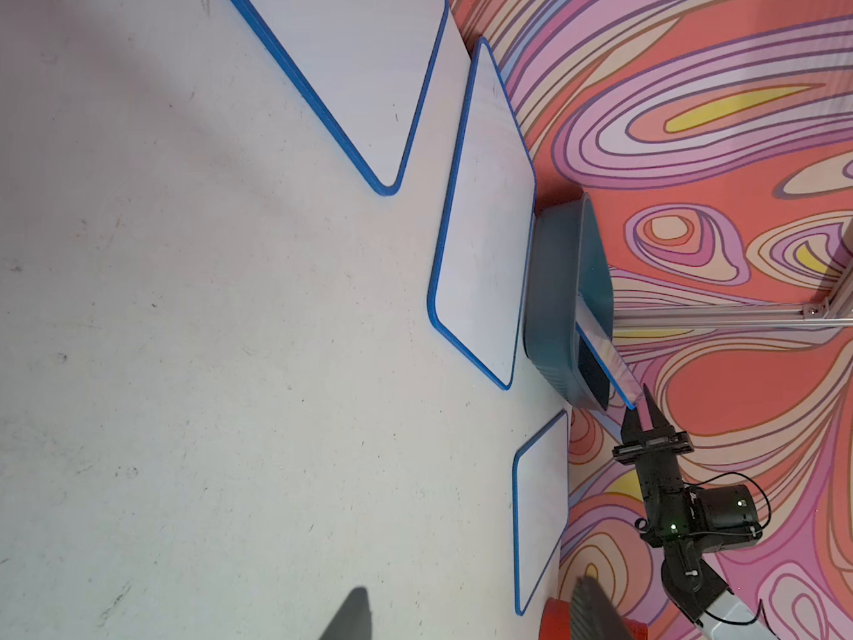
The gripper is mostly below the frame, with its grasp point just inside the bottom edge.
(1) State whether the whiteboard at (x=490, y=192) appears left or right of the gripper. Use a full sentence.
Solution: For alignment with the whiteboard at (x=490, y=192), the direction of travel is right.
(2) how far ahead of the gripper tips is the whiteboard at (x=490, y=192) along its axis
I need it in mm. Use a full sentence.
Solution: In the pointing direction, the distance still to close between the jaws and the whiteboard at (x=490, y=192) is 434 mm.
(3) Homework: in the wrist camera image, how far above or below the gripper axis is the whiteboard at (x=490, y=192)? I need it in mm. Use a full sentence.
Solution: Aligning the fingers with the whiteboard at (x=490, y=192), as seen in the wrist camera, takes a vertical move of 38 mm up.
